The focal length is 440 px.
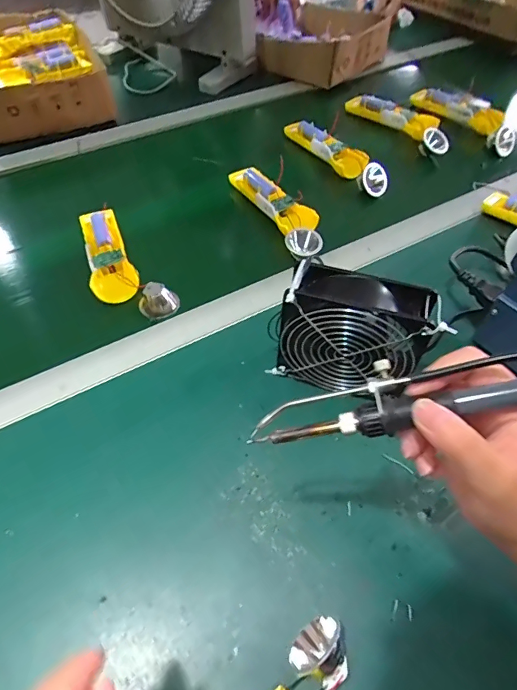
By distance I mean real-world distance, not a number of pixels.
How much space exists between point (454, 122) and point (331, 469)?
0.67 metres

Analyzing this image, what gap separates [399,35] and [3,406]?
1.16m

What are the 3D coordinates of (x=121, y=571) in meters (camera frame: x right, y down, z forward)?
(-0.105, 0.174, 0.337)

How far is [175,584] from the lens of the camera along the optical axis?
0.33m

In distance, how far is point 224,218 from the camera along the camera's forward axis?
43.46 inches

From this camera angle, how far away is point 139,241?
1.26 metres

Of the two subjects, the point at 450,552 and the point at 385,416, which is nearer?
the point at 385,416

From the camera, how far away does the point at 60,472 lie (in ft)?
1.25

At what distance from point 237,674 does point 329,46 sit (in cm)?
88.9

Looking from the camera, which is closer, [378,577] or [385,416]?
[385,416]

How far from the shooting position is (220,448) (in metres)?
0.40

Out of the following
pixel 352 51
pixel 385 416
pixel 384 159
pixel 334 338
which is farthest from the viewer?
pixel 352 51

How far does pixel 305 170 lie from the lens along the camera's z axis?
0.73m

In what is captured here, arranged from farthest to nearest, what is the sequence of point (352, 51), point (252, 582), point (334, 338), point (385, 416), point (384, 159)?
1. point (352, 51)
2. point (384, 159)
3. point (334, 338)
4. point (252, 582)
5. point (385, 416)

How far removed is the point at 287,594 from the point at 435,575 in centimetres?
11.5

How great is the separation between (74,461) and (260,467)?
0.538ft

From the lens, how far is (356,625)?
31.7 cm

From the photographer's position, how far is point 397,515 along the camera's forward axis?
365mm

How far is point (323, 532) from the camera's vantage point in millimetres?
355

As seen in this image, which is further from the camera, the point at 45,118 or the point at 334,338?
the point at 45,118

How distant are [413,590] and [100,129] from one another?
780mm

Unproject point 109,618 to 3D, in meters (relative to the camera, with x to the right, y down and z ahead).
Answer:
(-0.107, 0.196, 0.316)

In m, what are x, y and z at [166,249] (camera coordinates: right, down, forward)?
(-0.263, -0.273, 1.256)
